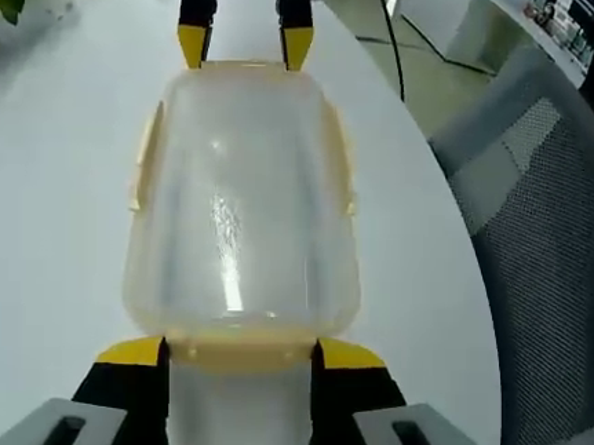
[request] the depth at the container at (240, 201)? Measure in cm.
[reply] around 16.4 cm
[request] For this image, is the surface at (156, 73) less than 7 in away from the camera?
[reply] no
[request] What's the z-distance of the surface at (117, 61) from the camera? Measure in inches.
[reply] around 10.7 in
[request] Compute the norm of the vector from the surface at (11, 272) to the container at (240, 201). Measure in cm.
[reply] around 21.0 cm
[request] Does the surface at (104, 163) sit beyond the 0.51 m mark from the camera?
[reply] no
